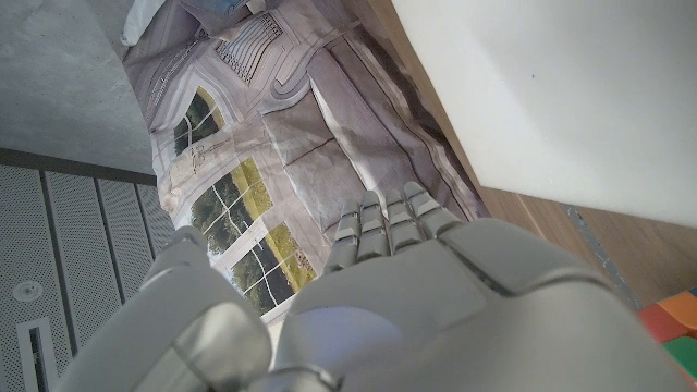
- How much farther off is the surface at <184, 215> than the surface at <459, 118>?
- about 28.6 cm
